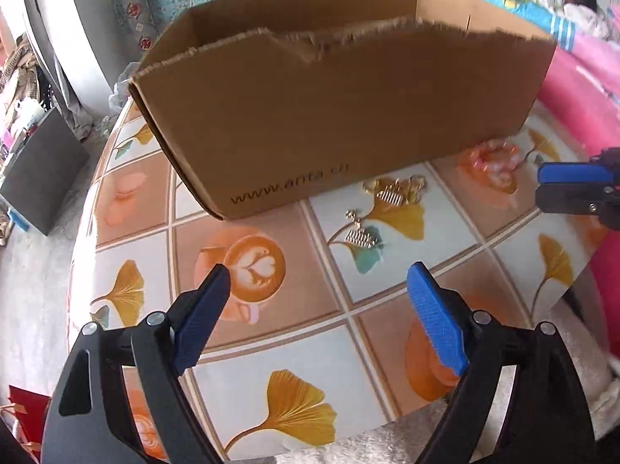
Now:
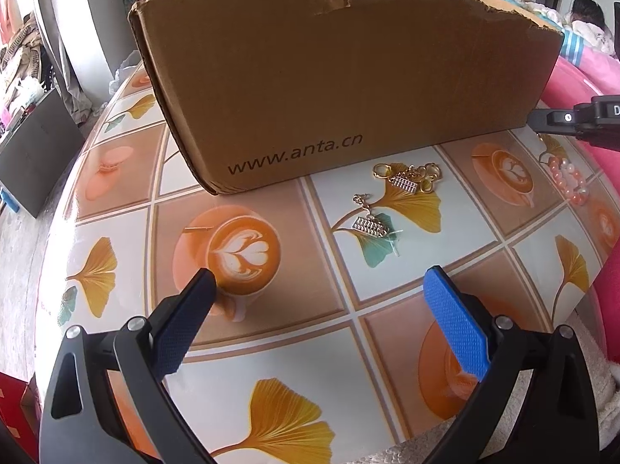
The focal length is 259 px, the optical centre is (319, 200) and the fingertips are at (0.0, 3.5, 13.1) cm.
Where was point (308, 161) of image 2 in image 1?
[301, 188]
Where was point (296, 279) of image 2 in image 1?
[299, 286]
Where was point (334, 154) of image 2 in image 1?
[325, 180]
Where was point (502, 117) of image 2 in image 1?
[494, 127]
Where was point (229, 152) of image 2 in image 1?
[230, 187]
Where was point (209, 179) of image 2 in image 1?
[216, 209]
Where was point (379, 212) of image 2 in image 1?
[368, 224]
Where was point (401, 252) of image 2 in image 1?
[388, 259]
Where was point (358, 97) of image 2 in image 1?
[341, 133]
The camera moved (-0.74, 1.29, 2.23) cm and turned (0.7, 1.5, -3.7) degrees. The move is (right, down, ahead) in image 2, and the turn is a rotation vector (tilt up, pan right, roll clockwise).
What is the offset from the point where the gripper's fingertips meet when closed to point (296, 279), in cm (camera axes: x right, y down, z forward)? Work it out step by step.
Same point in image 1: (299, 286)
Lens distortion: small
Without the rotation = (299, 286) rotated by (-0.7, -1.5, 3.7) degrees = (286, 288)
Parallax in x = 286 − 296 = -10 px
Pixels from centre = 286 − 319 = -33 px
Depth = (focal length × move right − pixels from centre × move ahead) / parallax = (259 × (-0.74) − (-33) × 2.23) / (-10) = (-191.66 − (-73.59)) / (-10) = -118.07 / (-10) = 11.8 cm
Right of the camera ≈ -1.1 cm
Down from the camera ≈ 3.8 cm
From the fingertips = (right, down, depth) − fingertips = (-1.1, 3.8, 11.8) − (0.0, 3.5, 13.1) = (-1.1, 0.3, -1.3) cm
Between the fingers? yes
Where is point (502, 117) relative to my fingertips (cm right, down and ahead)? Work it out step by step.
Same point in image 1: (494, 127)
Lens distortion: too large to triangulate
Estimated depth ≈ 17.3 cm
Right of the camera ≈ 15.8 cm
Down from the camera ≈ -7.2 cm
From the fingertips = (right, down, depth) − fingertips = (15.8, -7.2, 17.3) − (0.0, 3.5, 13.1) = (15.8, -10.7, 4.2) cm
Between the fingers? no
